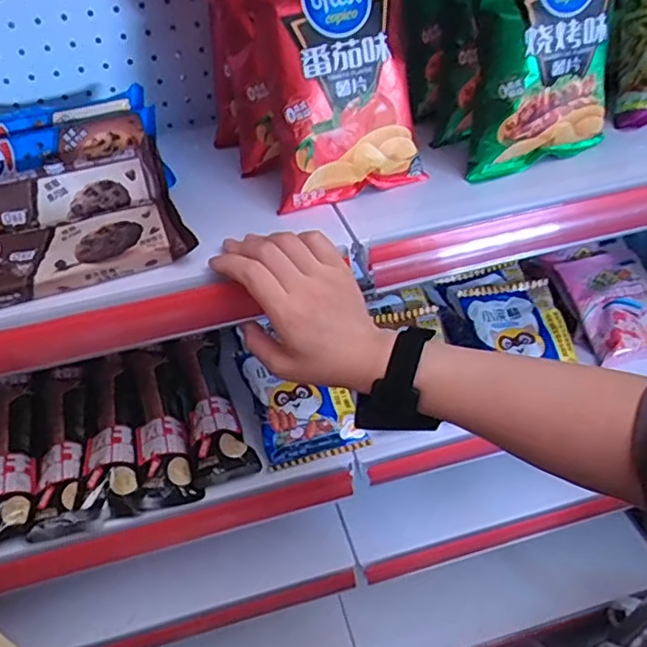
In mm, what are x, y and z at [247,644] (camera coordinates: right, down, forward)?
(-152, 636, 1143)

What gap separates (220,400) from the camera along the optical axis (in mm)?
740

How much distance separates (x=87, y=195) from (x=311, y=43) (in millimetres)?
219

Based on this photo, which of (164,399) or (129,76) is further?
(164,399)

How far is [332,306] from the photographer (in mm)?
439

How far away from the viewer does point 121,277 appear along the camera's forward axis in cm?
45.6

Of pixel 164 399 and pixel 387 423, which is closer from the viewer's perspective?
pixel 387 423

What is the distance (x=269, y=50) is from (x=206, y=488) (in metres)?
0.47

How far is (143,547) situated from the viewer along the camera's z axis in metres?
0.67

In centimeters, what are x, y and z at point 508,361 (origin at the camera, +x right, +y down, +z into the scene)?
(13.4, 2.8, 43.4)

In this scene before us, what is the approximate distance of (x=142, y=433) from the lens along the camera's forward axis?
70.4 cm

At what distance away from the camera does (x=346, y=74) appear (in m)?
0.46

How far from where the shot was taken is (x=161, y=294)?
460 mm

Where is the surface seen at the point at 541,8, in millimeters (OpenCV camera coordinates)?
(167, -242, 464)

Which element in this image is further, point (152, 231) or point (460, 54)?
point (460, 54)

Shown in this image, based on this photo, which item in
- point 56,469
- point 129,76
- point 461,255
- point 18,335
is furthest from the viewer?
point 56,469

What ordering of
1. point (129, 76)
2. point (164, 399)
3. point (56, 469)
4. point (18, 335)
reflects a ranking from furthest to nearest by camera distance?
point (164, 399), point (56, 469), point (129, 76), point (18, 335)

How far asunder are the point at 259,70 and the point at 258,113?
0.115 feet

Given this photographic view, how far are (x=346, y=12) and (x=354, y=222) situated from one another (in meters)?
0.16

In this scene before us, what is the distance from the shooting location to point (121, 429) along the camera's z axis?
70.7 centimetres

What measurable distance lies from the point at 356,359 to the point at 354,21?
258 millimetres

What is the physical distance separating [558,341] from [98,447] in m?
0.60

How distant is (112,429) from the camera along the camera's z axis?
702 mm
